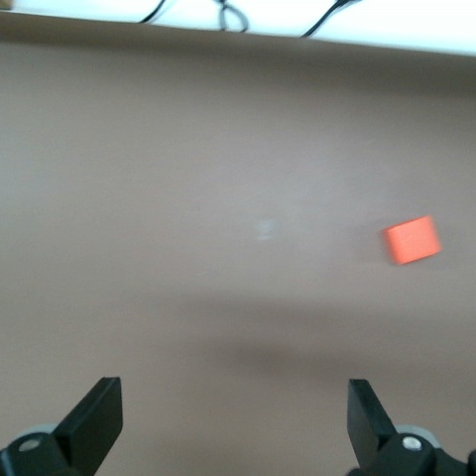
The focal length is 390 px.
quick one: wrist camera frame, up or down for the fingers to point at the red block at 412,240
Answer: up
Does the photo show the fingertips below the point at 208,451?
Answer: no
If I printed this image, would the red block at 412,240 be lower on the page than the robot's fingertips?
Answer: no
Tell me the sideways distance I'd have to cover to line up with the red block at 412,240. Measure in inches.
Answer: right 8.1 in
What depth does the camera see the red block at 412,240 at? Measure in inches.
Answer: 19.6 in
